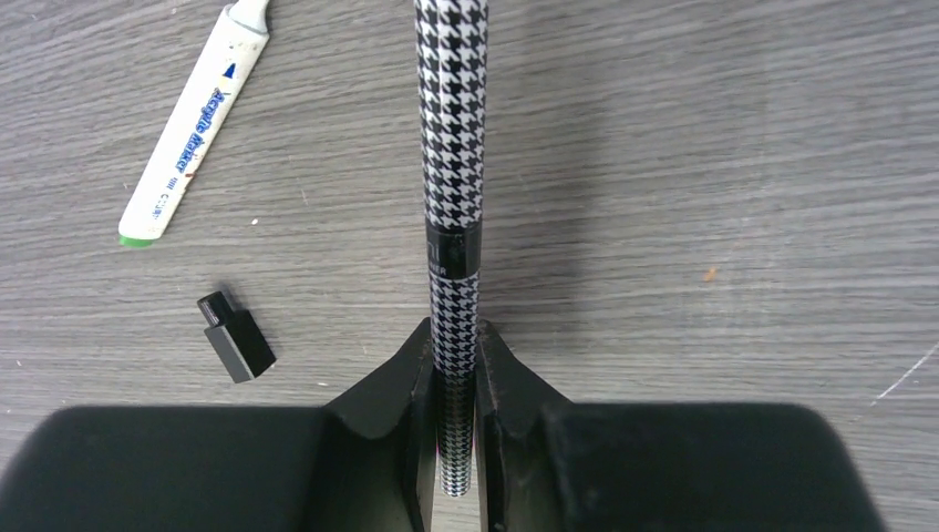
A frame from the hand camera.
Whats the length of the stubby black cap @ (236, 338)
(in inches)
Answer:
My estimate is 1.3 in.
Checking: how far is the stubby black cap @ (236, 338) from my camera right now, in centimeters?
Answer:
It's roughly 16.9 cm from the lens.
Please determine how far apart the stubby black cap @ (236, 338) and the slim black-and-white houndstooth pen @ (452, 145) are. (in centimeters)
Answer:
Roughly 13.1 cm.
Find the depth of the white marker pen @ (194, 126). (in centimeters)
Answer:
Roughly 14.1 cm.
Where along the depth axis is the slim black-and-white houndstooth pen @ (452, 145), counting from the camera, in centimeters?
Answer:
The camera is 7.4 cm from the slim black-and-white houndstooth pen @ (452, 145).
